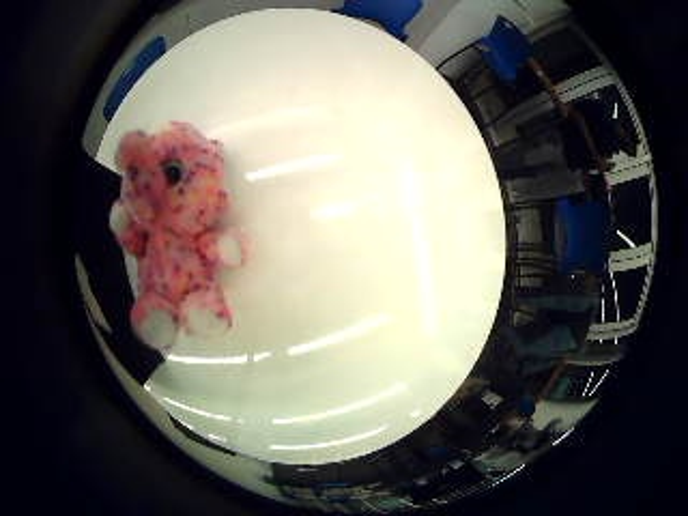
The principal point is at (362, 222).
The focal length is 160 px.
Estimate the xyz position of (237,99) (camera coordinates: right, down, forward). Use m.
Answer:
(-0.153, -0.145, 0.131)

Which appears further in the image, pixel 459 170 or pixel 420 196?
pixel 459 170

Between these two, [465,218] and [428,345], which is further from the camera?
[465,218]

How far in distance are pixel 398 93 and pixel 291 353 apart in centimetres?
36.1

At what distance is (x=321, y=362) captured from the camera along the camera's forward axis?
0.127 meters

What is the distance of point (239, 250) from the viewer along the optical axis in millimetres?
108

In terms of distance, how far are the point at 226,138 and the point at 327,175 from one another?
0.124m

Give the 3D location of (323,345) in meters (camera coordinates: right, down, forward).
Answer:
(-0.039, 0.129, 0.132)

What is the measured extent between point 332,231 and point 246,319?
12.3 centimetres

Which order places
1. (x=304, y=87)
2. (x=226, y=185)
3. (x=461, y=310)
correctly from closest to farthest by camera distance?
(x=226, y=185), (x=304, y=87), (x=461, y=310)

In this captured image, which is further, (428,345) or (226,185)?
(428,345)

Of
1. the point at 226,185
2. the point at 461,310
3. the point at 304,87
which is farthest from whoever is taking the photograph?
the point at 461,310

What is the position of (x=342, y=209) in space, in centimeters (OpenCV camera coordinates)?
(-1.9, -0.9, 15.9)

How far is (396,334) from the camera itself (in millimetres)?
157

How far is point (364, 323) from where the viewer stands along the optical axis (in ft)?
0.485

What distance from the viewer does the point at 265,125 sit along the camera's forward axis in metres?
0.143

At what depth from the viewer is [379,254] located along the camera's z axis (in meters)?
0.164

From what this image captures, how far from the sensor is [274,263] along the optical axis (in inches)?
5.16

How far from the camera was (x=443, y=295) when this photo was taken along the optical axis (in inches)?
7.21

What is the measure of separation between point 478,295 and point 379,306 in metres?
0.179

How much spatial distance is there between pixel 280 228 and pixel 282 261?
0.030 metres

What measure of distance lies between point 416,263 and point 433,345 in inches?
4.99

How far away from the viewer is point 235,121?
13.0 centimetres
